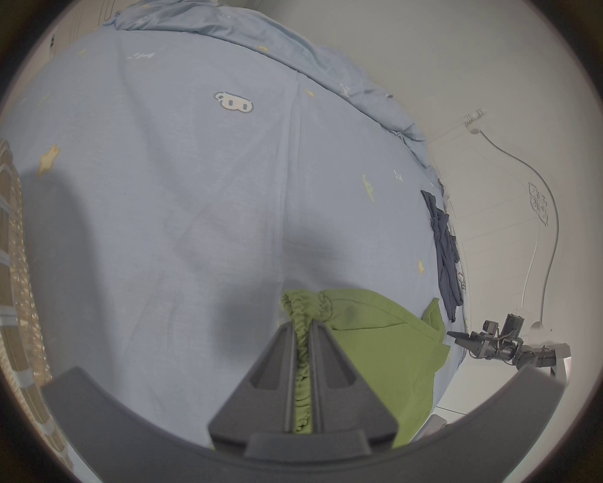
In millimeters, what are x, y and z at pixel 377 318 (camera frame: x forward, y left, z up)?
(177, -91, -94)

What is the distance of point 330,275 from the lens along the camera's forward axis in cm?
16.7

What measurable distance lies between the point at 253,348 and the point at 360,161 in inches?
12.67

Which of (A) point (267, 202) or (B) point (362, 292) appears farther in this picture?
(B) point (362, 292)

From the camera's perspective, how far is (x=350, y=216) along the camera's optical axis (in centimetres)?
21.0

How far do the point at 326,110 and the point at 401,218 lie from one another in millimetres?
271

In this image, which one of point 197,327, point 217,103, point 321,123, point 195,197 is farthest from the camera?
point 321,123

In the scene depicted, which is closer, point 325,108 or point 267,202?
point 267,202

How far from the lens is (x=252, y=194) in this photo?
0.467ft

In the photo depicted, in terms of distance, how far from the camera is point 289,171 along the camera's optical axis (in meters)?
0.173

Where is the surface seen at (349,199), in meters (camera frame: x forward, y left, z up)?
(0.221, -0.066, 0.058)

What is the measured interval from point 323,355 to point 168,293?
10.6 centimetres

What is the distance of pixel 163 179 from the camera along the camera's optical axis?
10.2cm

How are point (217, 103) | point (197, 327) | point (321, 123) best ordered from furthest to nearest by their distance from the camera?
point (321, 123), point (217, 103), point (197, 327)

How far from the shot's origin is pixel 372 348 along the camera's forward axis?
0.165 meters

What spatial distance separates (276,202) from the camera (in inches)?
6.10

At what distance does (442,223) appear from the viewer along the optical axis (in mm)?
448

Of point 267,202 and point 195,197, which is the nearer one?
point 195,197

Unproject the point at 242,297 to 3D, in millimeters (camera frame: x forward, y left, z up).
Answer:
(116, 46, -43)

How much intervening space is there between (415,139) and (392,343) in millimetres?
815

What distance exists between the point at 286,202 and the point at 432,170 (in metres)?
1.081

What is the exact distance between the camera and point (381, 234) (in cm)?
24.5

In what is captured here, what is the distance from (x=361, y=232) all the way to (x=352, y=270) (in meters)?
0.059
